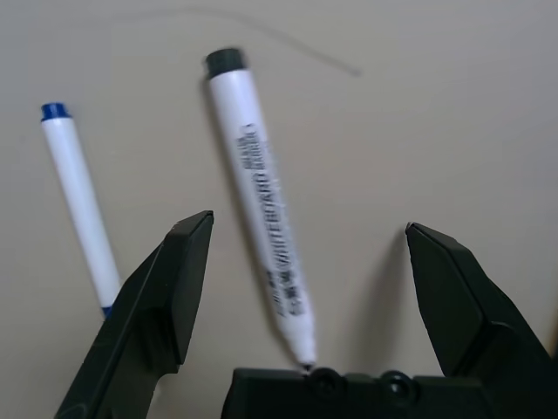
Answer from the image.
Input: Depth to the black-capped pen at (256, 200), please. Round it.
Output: The depth is 14 cm.
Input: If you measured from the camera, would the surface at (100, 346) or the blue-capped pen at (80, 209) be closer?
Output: The surface at (100, 346) is the nearer one.
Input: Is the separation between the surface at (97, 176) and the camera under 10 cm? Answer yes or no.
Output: no
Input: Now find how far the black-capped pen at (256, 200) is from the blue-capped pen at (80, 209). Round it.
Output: They're about 7 cm apart.
